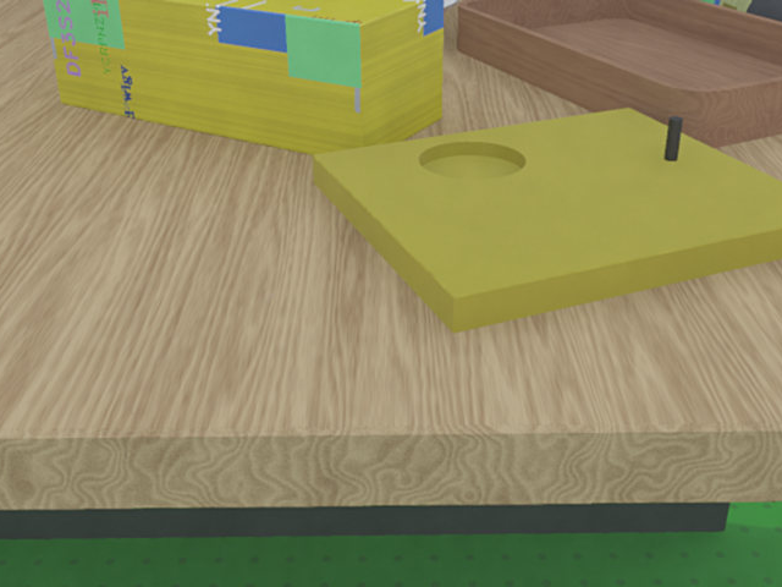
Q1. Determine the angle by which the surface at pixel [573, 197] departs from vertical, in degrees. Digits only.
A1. 90

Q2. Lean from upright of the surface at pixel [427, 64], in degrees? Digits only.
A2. 0

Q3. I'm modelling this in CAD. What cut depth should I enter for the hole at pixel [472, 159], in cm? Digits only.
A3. 0.7

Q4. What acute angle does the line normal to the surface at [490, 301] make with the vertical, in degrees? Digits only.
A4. 90

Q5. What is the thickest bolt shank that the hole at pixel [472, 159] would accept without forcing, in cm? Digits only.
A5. 4.8

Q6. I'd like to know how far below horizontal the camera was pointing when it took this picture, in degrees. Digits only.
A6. 28

